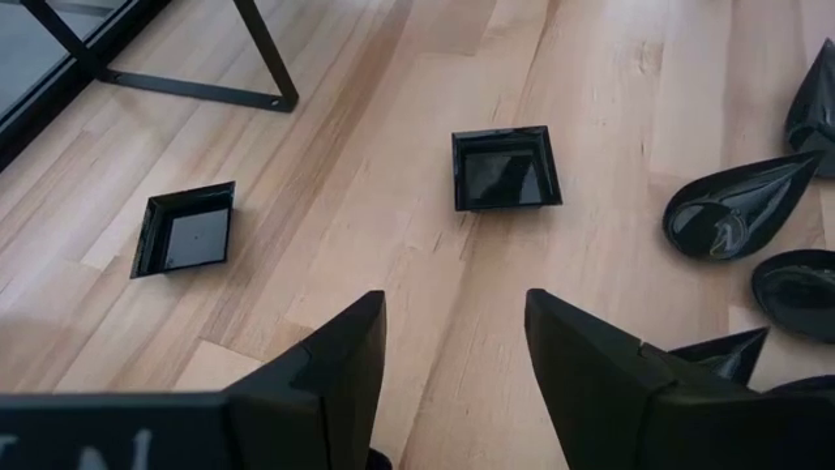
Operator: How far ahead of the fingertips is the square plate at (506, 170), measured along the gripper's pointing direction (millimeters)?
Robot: approx. 176 mm
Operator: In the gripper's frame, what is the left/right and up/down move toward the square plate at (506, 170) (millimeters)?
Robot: right by 45 mm, then up by 4 mm
